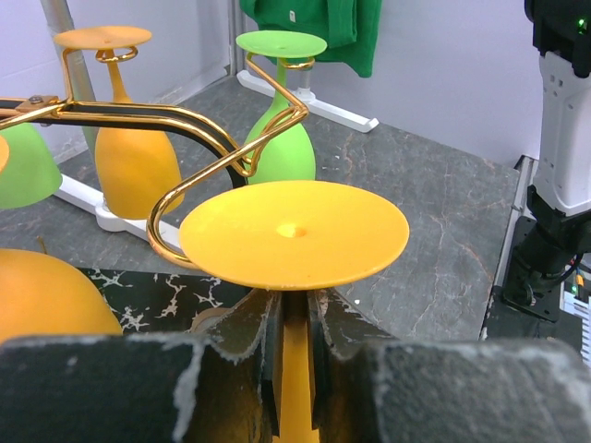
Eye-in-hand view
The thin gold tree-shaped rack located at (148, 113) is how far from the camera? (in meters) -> Approx. 0.221 m
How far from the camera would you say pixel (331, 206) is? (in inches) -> Approx. 5.2 in
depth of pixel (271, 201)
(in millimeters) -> Approx. 136 mm
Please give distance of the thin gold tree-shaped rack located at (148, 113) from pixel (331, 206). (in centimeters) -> Approx. 15.0 cm
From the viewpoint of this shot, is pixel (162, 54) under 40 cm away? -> Nope
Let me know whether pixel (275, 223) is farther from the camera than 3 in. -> Yep
